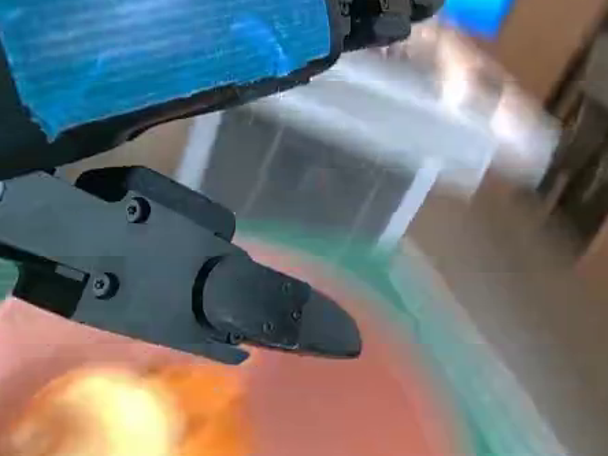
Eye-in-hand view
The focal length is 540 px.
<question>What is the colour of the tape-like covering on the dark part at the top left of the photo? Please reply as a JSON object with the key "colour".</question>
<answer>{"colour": "blue"}</answer>
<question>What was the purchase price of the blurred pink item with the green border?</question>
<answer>The photo cannot show its price.</answer>
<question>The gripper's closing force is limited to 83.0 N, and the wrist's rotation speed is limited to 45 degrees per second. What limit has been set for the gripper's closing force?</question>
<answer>The gripper's closing force is limited to 83.0 N.</answer>
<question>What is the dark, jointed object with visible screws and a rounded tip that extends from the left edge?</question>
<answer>A gripper finger</answer>
<question>How much distance separates the camera from the spot at pixel x=373, y=433? Roughly is fine. Say it as you would aloud.</question>
<answer>twenty-six centimetres</answer>
<question>Give the depth of the spot at pixel x=40, y=406 relative to the camera. Roughly is fine. Say it as you would aloud.</question>
<answer>nineteen centimetres</answer>
